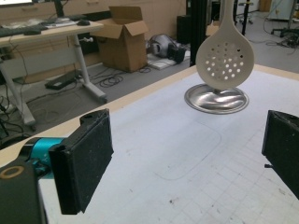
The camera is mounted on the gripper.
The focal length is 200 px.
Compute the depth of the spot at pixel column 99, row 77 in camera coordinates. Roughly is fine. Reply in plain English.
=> The estimated depth of the spot at pixel column 99, row 77 from the camera is 2.31 meters.
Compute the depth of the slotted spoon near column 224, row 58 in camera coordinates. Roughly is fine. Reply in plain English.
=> The estimated depth of the slotted spoon near column 224, row 58 from the camera is 0.37 meters.
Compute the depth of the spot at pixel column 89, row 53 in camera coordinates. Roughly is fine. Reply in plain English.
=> The estimated depth of the spot at pixel column 89, row 53 from the camera is 2.60 meters.
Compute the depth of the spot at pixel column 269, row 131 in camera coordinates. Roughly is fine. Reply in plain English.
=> The estimated depth of the spot at pixel column 269, row 131 from the camera is 0.09 meters.
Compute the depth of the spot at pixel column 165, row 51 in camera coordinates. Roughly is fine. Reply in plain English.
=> The estimated depth of the spot at pixel column 165, row 51 from the camera is 2.54 meters.
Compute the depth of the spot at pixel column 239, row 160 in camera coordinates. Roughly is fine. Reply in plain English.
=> The estimated depth of the spot at pixel column 239, row 160 from the camera is 0.30 meters.
